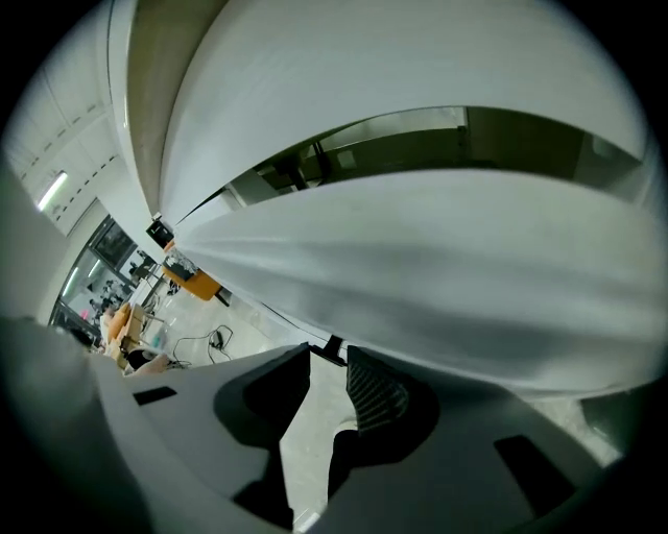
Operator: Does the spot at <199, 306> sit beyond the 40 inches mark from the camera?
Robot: Yes
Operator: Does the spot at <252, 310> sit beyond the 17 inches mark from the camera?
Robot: Yes
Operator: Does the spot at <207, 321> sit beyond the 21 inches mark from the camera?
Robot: Yes
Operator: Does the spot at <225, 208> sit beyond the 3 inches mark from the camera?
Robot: Yes
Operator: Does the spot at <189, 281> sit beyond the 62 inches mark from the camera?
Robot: No
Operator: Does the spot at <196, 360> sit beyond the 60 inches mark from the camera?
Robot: No
